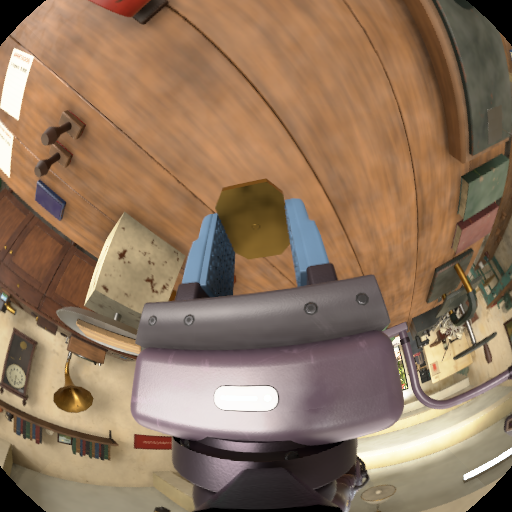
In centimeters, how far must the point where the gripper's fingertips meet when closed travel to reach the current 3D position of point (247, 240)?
1.1

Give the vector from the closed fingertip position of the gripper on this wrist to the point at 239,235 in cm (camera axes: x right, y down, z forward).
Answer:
(-1.2, 0.5, 0.0)

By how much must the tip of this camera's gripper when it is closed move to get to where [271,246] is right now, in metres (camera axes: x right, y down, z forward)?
(0.010, 0.012, 0.008)

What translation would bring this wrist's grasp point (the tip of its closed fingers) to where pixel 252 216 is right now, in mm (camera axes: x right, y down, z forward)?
(-3, -5, -12)

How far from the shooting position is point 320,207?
1.125ft

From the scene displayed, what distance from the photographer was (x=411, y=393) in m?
4.645

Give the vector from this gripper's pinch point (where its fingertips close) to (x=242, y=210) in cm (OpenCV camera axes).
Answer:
(-0.9, -0.8, -1.5)

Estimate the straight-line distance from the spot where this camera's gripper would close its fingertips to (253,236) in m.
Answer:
0.006

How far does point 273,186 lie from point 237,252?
0.188 feet

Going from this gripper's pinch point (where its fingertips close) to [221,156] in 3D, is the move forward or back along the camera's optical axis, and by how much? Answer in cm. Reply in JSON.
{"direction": "forward", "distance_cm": 13.8}

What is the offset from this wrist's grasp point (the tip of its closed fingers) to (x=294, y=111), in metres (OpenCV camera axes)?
(0.051, -0.177, 0.087)

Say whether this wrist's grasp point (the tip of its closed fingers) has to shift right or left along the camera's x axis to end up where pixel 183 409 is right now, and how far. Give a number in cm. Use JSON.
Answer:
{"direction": "left", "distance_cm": 2.3}

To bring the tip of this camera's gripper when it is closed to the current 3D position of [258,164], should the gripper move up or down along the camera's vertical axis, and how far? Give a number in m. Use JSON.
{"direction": "up", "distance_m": 0.120}

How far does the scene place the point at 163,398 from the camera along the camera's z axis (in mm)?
49

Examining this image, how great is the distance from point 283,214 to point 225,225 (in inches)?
1.44

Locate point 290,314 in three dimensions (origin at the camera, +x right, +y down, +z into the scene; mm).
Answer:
(11, 19, 62)

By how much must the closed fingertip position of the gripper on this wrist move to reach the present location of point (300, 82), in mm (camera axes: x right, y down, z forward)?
(56, -205, 54)

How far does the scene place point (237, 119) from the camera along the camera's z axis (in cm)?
22.6

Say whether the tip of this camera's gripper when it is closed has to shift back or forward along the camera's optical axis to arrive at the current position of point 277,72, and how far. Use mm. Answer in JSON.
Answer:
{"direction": "forward", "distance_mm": 45}

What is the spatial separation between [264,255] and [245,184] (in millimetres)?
58
